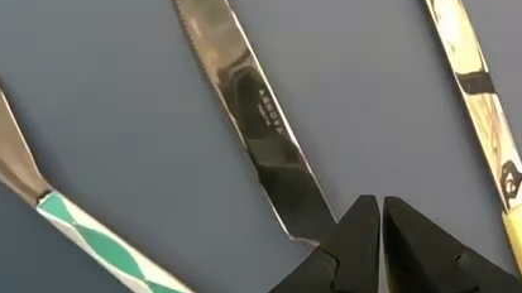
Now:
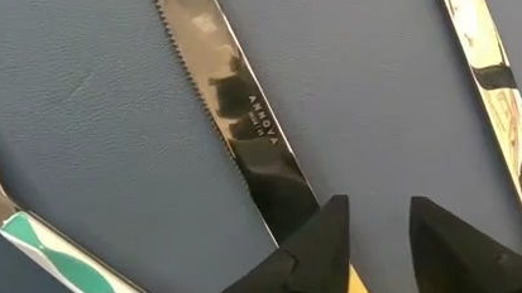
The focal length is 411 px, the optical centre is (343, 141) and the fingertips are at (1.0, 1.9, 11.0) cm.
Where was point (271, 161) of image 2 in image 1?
[276, 154]
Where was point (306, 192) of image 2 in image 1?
[307, 178]
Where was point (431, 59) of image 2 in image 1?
[419, 63]
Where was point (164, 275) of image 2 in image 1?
[178, 251]
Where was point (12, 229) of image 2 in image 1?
[47, 207]
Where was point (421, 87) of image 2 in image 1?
[410, 89]
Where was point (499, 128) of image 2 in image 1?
[482, 133]
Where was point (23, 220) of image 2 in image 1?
[57, 199]
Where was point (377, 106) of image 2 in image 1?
[370, 103]
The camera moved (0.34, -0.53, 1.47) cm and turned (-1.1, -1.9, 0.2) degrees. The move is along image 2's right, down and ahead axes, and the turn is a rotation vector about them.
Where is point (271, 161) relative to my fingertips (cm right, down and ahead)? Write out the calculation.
Match in image 1: (276, 154)
Lens distortion: small
With the camera's turn undone = (276, 154) rotated by (1.1, 1.9, -0.2) degrees = (290, 146)
Disparity in x = 290 − 271 = 19 px
Pixels from centre = 290 − 343 = -53 px
Depth = (focal length × move right − pixels from centre × move ahead) / disparity = (411 × 0.34 − (-53) × 1.47) / 19 = (139.74 − (-77.91)) / 19 = 217.65 / 19 = 11.5 cm
Right of the camera = (x − centre x) × depth / focal length = (271 − 343) × 11.5 / 411 = -2.0 cm
Down from the camera = (y − centre y) × depth / focal length = (161 − 141) × 11.5 / 411 = 0.6 cm
Offset = (right, down, depth) − fingertips = (-2.0, 0.6, 11.5) − (1.0, 1.9, 11.0) = (-3.0, -1.3, 0.5) cm
Between the fingers? maybe
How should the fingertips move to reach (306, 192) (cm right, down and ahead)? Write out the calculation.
Match in image 1: (307, 178)
Lens distortion: small
With the camera's turn undone = (307, 178) rotated by (1.1, 1.9, -0.2) degrees = (321, 170)
Disparity in y = 170 − 192 = -22 px
Pixels from centre = 170 − 141 = 29 px
Depth = (focal length × move down − pixels from centre × move ahead) / disparity = (411 × (-0.53) − 29 × 1.47) / (-22) = (-217.83 − 42.63) / (-22) = -260.46 / (-22) = 11.8 cm
Right of the camera = (x − centre x) × depth / focal length = (306 − 343) × 11.8 / 411 = -1.1 cm
Down from the camera = (y − centre y) × depth / focal length = (192 − 141) × 11.8 / 411 = 1.5 cm
Offset = (right, down, depth) − fingertips = (-1.1, 1.5, 11.8) − (1.0, 1.9, 11.0) = (-2.1, -0.4, 0.8) cm
Between the fingers? maybe
